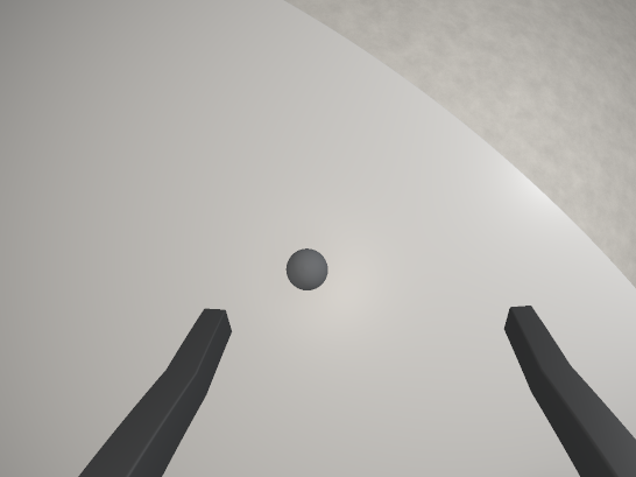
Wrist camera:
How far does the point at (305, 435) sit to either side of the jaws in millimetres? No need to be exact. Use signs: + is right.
-65

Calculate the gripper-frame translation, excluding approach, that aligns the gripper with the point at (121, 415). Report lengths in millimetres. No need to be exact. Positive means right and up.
-286, -247

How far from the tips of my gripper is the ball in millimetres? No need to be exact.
207

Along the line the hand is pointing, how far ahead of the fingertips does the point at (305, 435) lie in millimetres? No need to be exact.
108

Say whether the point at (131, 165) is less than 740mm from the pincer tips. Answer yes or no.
yes

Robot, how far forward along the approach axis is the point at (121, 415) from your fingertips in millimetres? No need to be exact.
93

